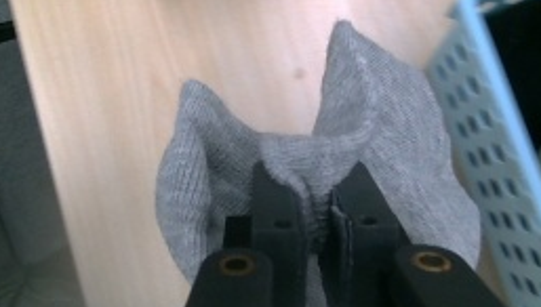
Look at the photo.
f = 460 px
Operator: distance camera the basket at (x=502, y=186)
Robot: 19.7 centimetres
Operator: Report the depth value at point (x=114, y=57).
Robot: 26.6 centimetres
Operator: Depth estimate for point (x=137, y=278), please.
Robot: 24.9 centimetres
Operator: How far is point (x=243, y=78) from me, looking through this camera?
Robot: 25.9 centimetres
Operator: How far apart are point (x=137, y=278) and the basket at (x=502, y=186) in real space, point to point?
Robot: 18.8 centimetres
Operator: So is point (x=493, y=108) further from the camera than 30 centimetres, would you say? Answer yes or no.
Robot: no
Operator: From where this photo was taken, how far away is point (x=7, y=234)?
Robot: 36.2 centimetres
